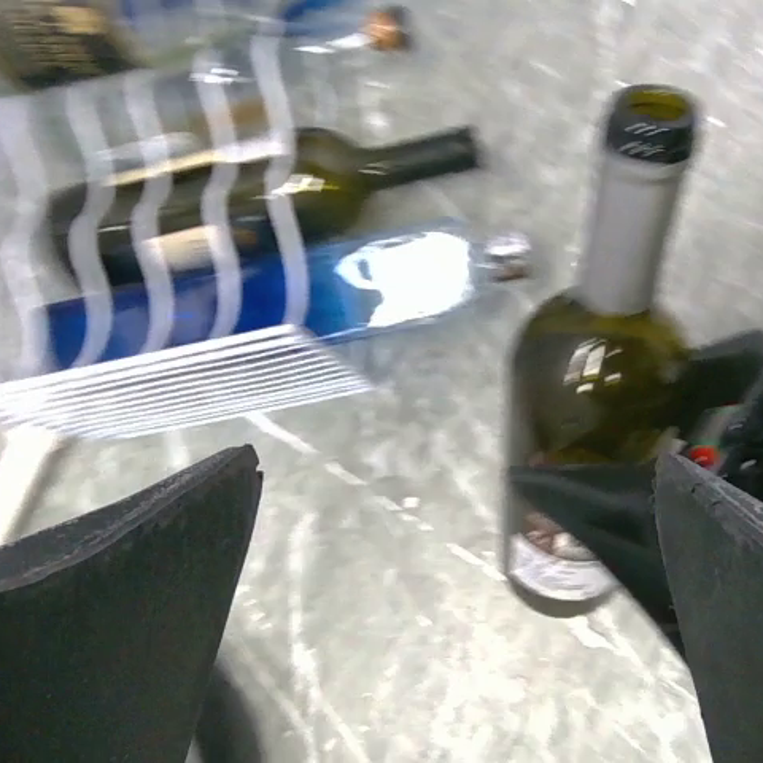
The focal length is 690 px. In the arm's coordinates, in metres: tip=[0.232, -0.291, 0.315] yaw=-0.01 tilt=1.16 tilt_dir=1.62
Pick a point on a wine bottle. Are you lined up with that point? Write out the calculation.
Wine bottle: pixel (600, 350)
Where the gripper would land if lowered vertically: (540, 537)
Gap right in the picture ~ 0.035 m
Gap up in the picture ~ 0.056 m
Picture right, in the arm's axes = (cos(yaw), sin(yaw)) = (cos(-0.01), sin(-0.01)) = (1.000, -0.010)
Picture up, in the arm's axes = (-sin(yaw), cos(yaw)) = (0.010, 1.000)
Move = gap right * picture right + gap up * picture up = 0.035 * (1.000, -0.010) + 0.056 * (0.010, 1.000) = (0.036, 0.056) m
Target = tip + move = (0.232, -0.291) + (0.036, 0.056) = (0.268, -0.235) m
Length of the move = sqrt(0.036**2 + 0.056**2) = 0.067 m
Lined up (within 0.02 m)? 0.067 >= 0.02, so no
